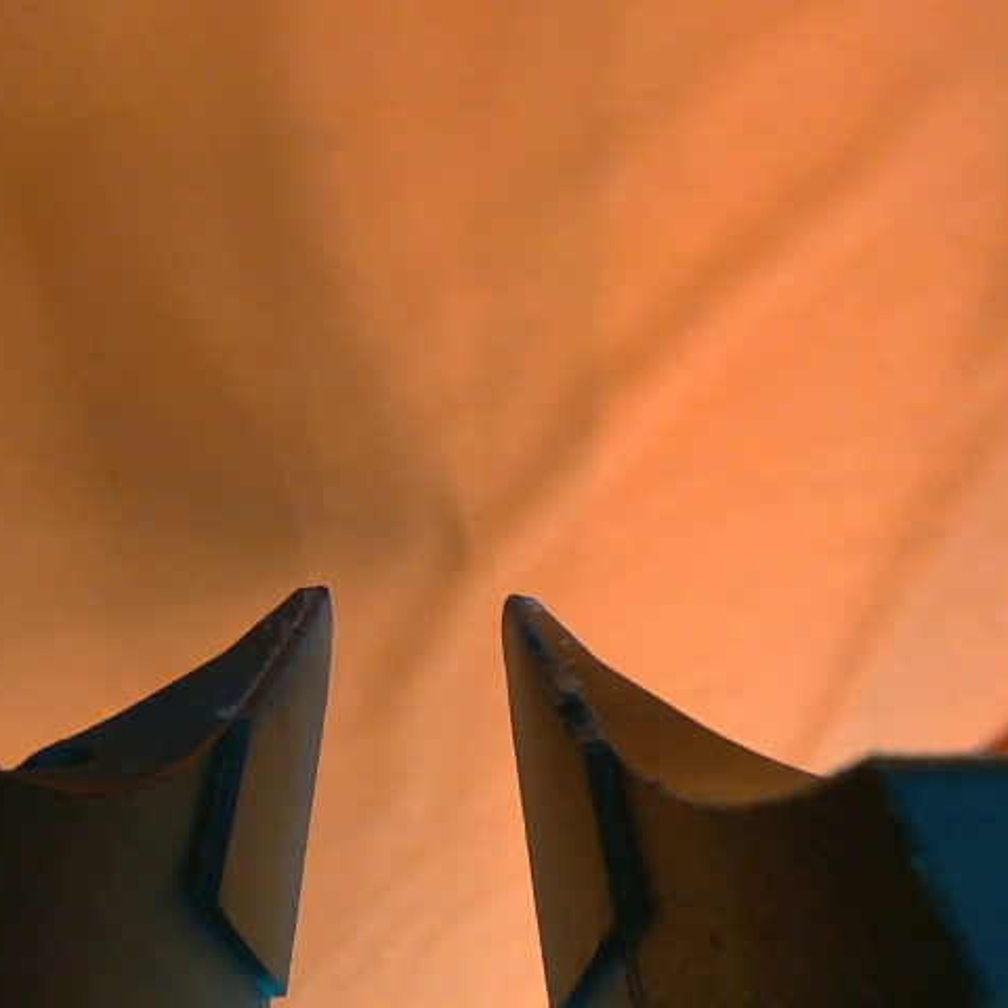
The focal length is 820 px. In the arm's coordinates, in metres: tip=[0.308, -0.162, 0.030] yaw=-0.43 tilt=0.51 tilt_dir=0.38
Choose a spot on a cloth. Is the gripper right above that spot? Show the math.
Cloth: pixel (664, 320)
Spot straight below the gripper: (381, 560)
Gap right in the image ≈ 0.057 m
Gap up in the image ≈ 0.045 m
Image right, in the arm's axes = (cos(yaw), sin(yaw)) = (cos(-0.43), sin(-0.43)) = (0.909, -0.417)
Image up, in the arm's axes = (-sin(yaw), cos(yaw)) = (0.417, 0.909)
Move = gap right × image right + gap up × image up = 0.057 × (0.909, -0.417) + 0.045 × (0.417, 0.909) = (0.071, 0.017) m
New position = tip + move = (0.308, -0.162) + (0.071, 0.017) = (0.379, -0.145) m
Length of the move = √(0.071² + 0.017²) = 0.073 m
Lined up (within 0.02 m)? 0.073 ≥ 0.02, so no
